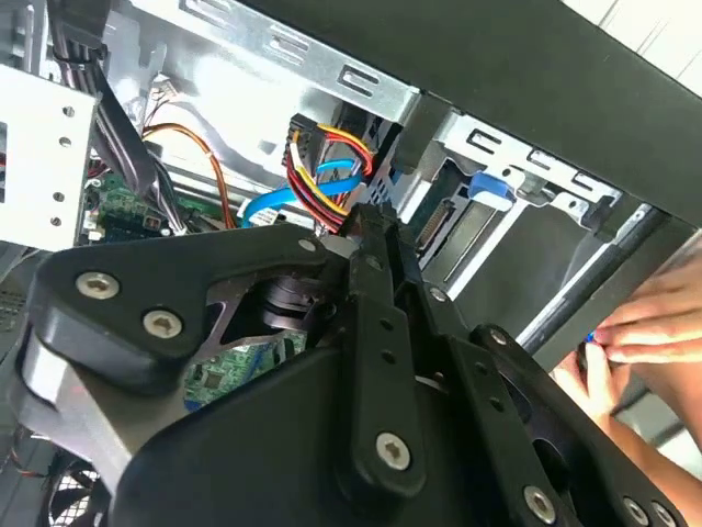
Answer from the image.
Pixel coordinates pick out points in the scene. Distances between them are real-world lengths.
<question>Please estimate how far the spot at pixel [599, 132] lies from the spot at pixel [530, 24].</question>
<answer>1.8 inches</answer>
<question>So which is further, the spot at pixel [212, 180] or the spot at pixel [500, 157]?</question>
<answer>the spot at pixel [212, 180]</answer>
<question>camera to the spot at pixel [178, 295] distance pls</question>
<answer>3.0 inches</answer>
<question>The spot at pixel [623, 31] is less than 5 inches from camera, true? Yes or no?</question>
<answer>no</answer>
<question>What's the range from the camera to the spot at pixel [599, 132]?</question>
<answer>5.6 inches</answer>
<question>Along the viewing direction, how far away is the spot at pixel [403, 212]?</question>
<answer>7.2 inches</answer>
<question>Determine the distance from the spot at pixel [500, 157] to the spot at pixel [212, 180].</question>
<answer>8.8 inches</answer>
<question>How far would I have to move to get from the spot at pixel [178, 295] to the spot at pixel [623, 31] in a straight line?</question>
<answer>13.9 inches</answer>
